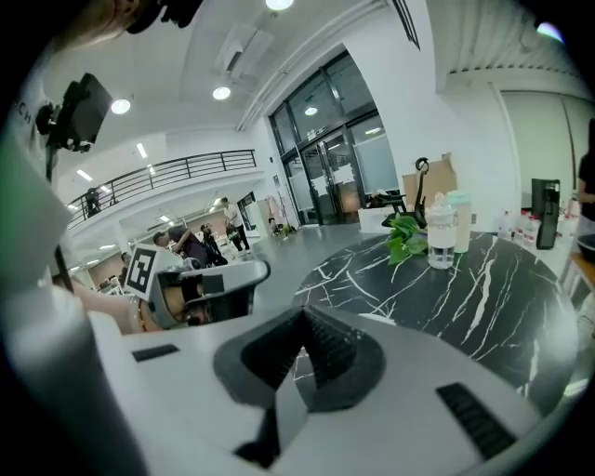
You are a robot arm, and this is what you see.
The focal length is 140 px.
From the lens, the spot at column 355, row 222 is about 3.788 m away.
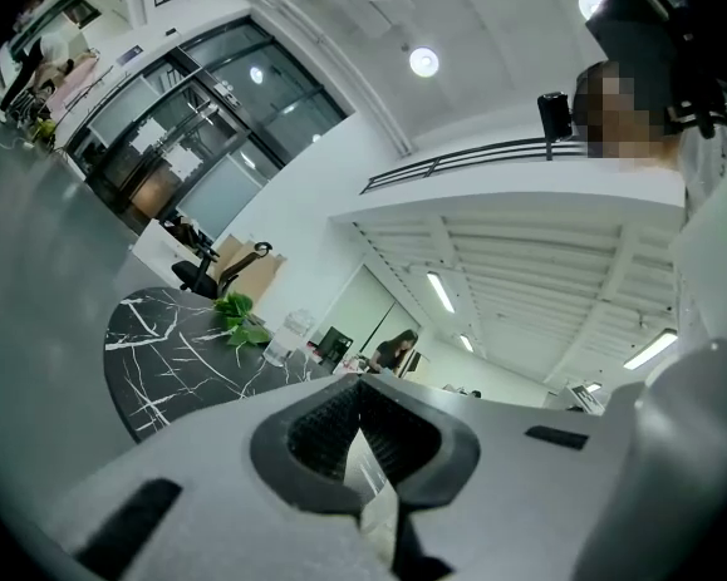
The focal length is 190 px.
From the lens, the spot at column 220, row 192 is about 2.455 m away.
